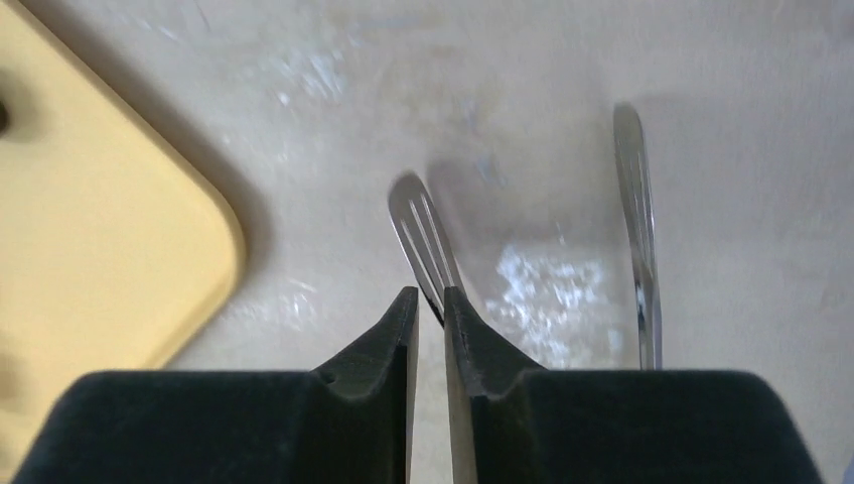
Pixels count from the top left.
The straight-line distance between the gripper tips and the yellow plastic tray seen at column 123, row 242 is six inches.
